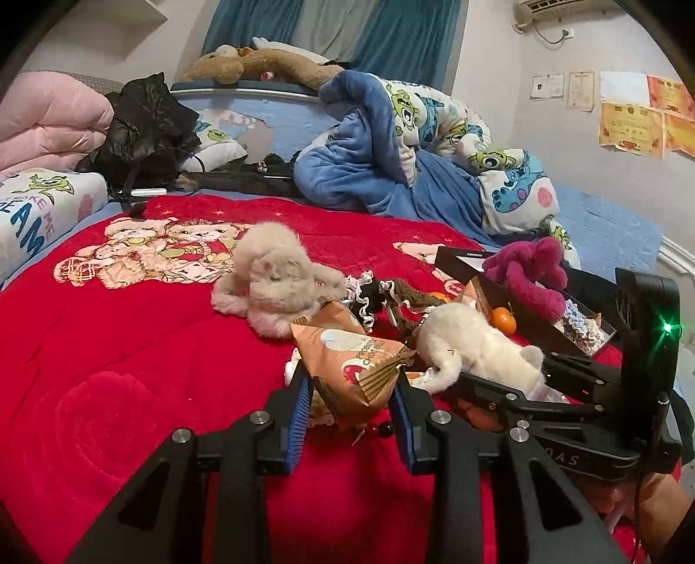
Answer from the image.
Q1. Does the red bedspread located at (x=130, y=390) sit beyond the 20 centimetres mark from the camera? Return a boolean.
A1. false

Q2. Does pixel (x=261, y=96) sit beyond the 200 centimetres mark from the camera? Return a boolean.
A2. false

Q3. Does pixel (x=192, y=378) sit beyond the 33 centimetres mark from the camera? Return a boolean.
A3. false

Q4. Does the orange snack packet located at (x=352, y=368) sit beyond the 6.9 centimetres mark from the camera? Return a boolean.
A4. true

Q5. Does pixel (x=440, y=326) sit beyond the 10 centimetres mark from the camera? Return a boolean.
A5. true

